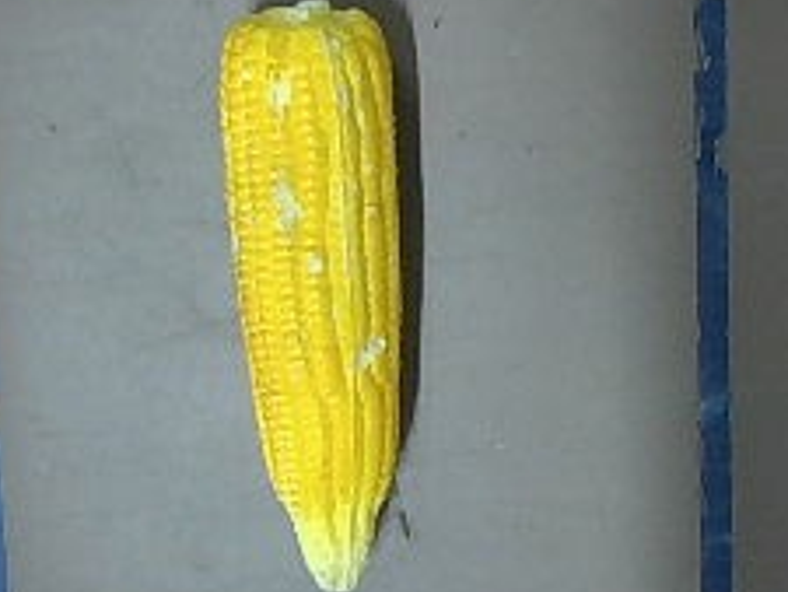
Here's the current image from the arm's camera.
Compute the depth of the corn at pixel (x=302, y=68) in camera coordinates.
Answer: Around 46.5 cm.
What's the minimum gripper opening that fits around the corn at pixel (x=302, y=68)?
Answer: Around 4.7 cm.
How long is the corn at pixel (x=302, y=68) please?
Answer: Around 18.3 cm.
